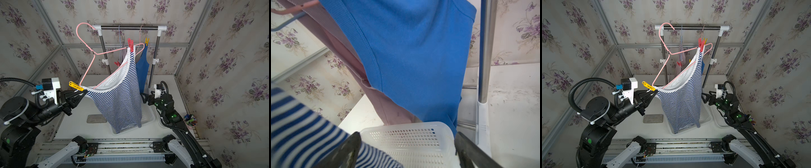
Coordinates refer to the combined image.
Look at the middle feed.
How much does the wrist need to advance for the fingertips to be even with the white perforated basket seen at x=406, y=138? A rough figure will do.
0.15 metres

